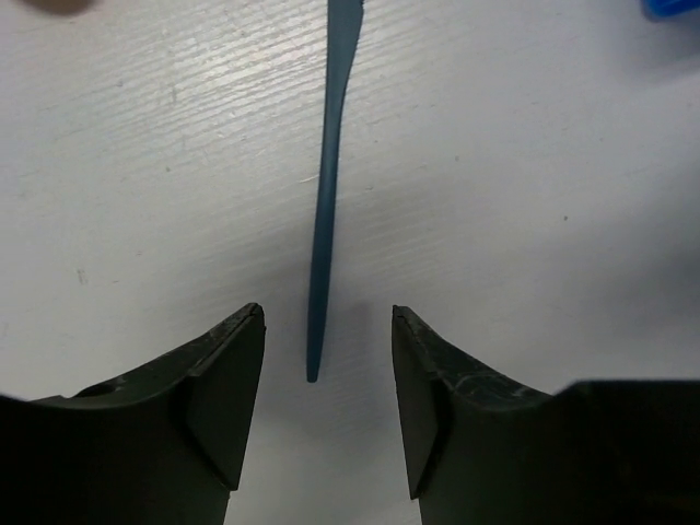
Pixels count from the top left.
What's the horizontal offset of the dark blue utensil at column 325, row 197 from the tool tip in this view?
2 mm to the left
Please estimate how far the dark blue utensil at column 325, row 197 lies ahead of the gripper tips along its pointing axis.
Around 53 mm
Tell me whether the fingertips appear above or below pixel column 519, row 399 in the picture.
Above
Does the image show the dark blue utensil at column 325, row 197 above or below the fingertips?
Above
